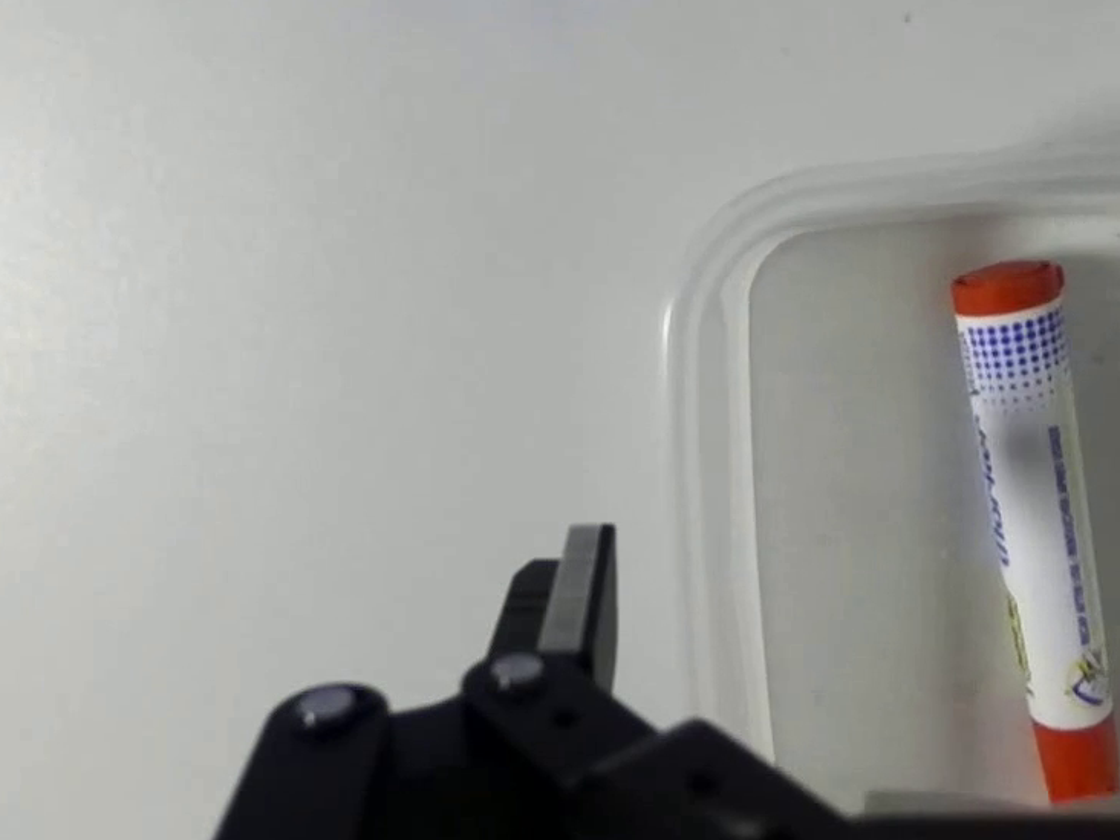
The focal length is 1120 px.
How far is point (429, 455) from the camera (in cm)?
24.1
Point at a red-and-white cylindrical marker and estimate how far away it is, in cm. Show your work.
Position in the image: (1007, 296)
Edges: (994, 536), (1088, 525)
Size in the image = sqrt((1088 - 994)**2 + (536 - 525)**2) = 95 px
Physical size ~ 1.8 cm
Depth = focal length * physical size / size in the image = 1120 * 1.8 / 95 = 21.2 cm
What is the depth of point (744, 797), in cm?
9.2
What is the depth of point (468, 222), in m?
0.23
